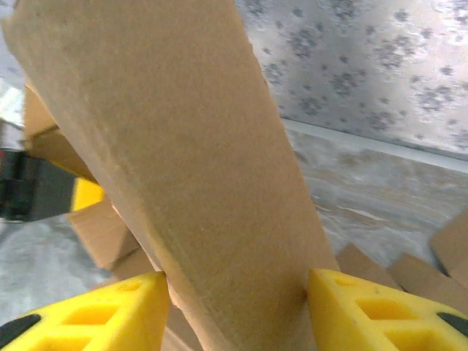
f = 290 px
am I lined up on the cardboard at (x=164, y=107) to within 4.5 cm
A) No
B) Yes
A
